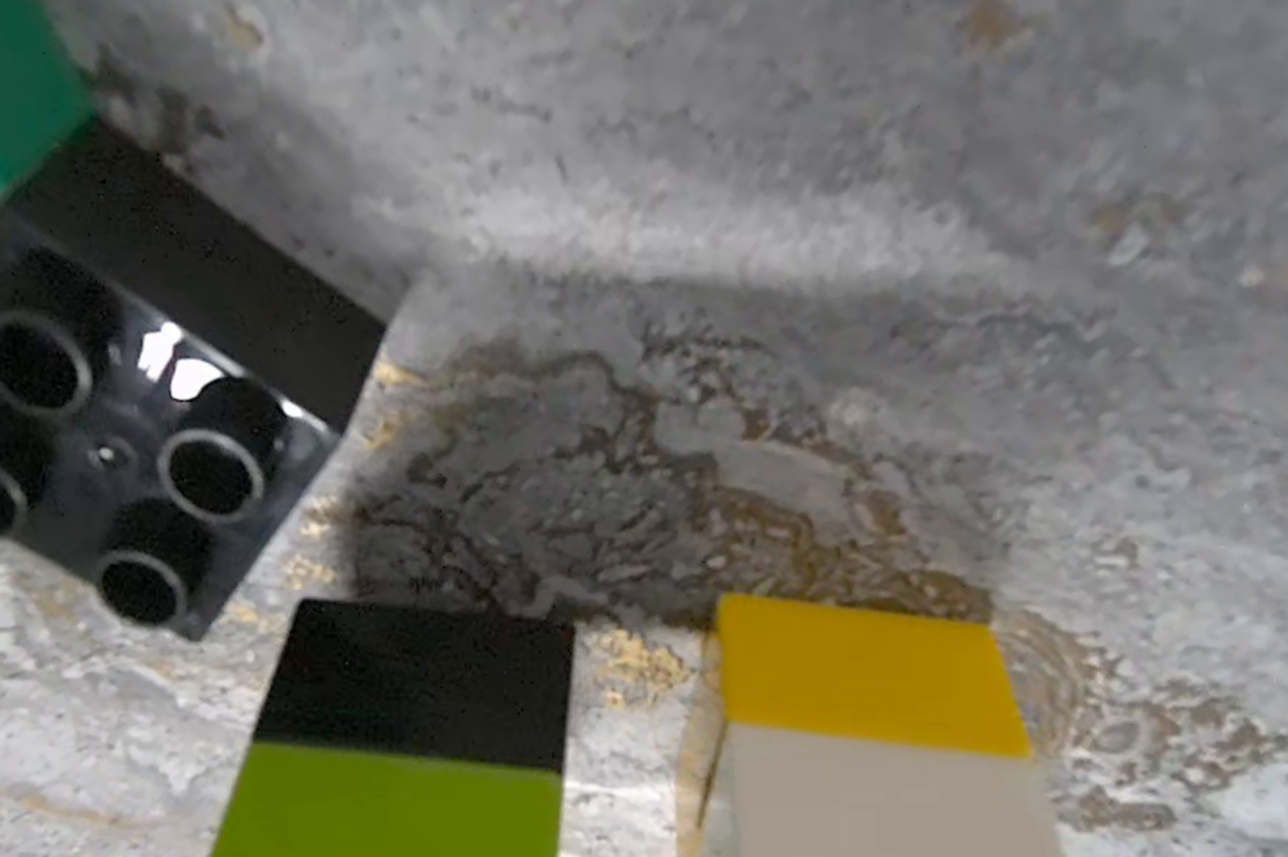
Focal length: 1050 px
the yellow brick longest visible dimension	0.032 metres.
the yellow brick camera depth	0.114 metres.
